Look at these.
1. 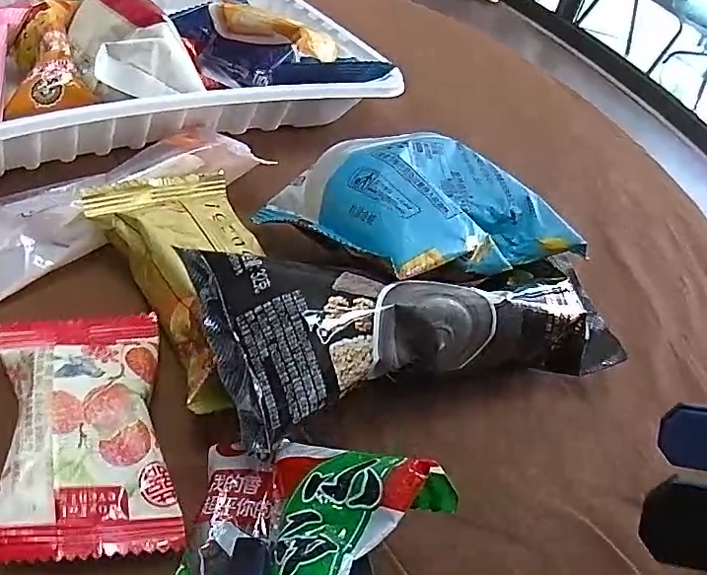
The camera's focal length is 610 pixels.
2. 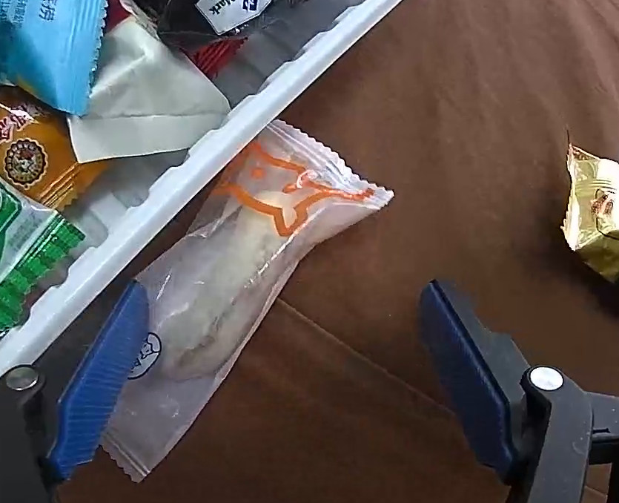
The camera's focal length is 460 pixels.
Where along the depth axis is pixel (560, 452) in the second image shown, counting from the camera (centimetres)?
About 5.8 cm from the camera.
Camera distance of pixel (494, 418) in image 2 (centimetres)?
Depth: 7.0 cm.
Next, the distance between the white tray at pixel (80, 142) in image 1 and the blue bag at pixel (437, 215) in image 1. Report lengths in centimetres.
14.3 cm or so.
